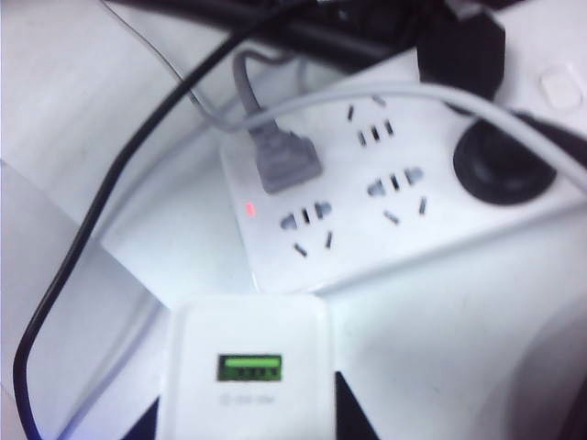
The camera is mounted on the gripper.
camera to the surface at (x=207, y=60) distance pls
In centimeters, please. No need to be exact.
24 centimetres.

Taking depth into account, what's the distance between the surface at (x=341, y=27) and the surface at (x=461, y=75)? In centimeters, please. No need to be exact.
8 centimetres.

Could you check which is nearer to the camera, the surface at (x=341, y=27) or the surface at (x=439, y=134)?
The surface at (x=439, y=134).

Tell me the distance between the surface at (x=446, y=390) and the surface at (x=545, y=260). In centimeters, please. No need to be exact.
7 centimetres.

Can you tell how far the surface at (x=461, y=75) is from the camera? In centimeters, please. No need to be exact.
17 centimetres.

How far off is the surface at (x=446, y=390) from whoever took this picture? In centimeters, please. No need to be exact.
18 centimetres.

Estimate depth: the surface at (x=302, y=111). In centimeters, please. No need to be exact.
20 centimetres.

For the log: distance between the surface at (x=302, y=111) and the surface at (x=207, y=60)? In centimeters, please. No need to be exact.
8 centimetres.

